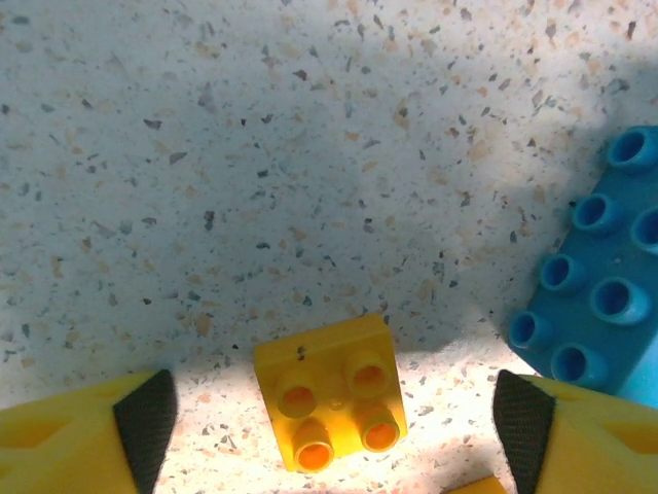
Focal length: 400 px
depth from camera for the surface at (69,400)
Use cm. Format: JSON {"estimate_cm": 7.4}
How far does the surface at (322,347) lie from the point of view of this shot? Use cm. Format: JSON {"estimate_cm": 9.0}
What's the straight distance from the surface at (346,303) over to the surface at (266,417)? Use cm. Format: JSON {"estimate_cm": 3.7}
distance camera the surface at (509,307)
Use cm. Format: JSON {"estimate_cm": 10.6}
